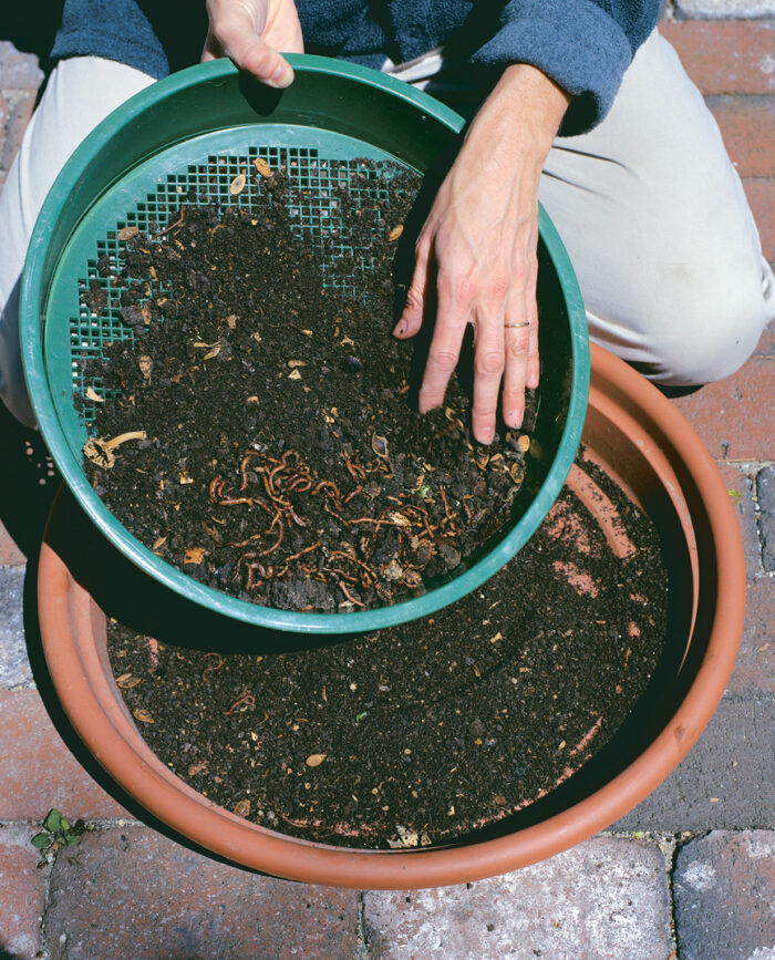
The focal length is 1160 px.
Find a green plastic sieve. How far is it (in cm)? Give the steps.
Pixel: (225, 144)
Edges: (83, 144), (557, 489)
Span in pixels = sqrt((557 - 83)^2 + (489 - 144)^2) = 586 px
Physical span: about 34.5 cm
Distance = focal length * physical span / span in pixels = 1160 * 34.5 / 586 = 68.3 cm
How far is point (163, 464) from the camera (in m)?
0.664
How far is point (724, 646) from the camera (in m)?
0.725
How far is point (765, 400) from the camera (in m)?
0.927
